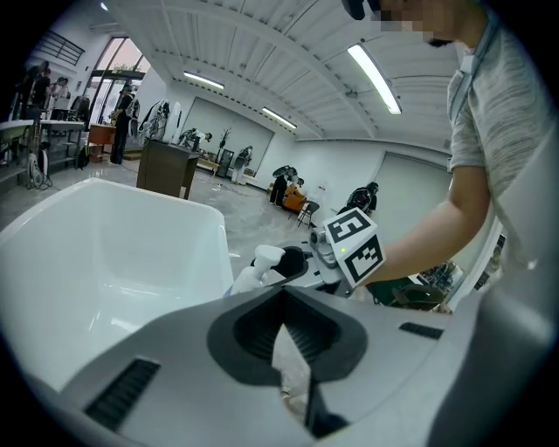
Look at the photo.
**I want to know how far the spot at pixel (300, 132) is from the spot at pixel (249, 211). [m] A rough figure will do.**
4.20 m

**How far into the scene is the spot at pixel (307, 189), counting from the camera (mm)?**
4255 mm

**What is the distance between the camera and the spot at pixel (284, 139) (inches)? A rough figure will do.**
194 in

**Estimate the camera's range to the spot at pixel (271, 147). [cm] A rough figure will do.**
495 cm

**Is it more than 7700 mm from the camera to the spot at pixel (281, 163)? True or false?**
False

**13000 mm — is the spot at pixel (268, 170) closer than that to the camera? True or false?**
True

